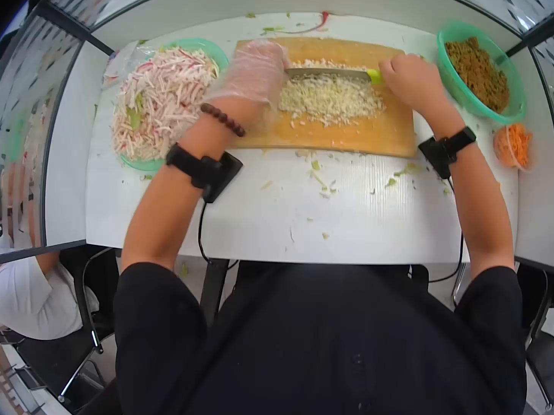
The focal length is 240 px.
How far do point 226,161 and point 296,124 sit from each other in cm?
12.4

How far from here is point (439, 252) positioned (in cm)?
33.8

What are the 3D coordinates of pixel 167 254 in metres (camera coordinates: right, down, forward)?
(-0.135, 0.054, 0.258)

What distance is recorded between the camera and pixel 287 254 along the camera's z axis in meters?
0.370

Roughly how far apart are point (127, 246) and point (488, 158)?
2.051 feet

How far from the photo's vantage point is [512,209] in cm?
30.3

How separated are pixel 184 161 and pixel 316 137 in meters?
0.198

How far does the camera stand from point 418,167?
0.339 meters

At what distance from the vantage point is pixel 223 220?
38.3 centimetres

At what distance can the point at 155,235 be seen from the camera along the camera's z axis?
9.32 inches

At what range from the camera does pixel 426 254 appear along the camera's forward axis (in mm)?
341

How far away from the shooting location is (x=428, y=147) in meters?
0.303

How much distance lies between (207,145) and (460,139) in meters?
0.314

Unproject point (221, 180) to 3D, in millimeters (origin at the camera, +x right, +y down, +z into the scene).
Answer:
(-76, -37, 310)

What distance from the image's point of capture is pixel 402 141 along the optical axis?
329 mm

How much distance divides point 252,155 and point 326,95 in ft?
0.496

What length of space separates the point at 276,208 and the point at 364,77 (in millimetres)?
256

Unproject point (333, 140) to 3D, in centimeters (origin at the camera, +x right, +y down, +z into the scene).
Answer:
(8.3, -10.3, 33.9)
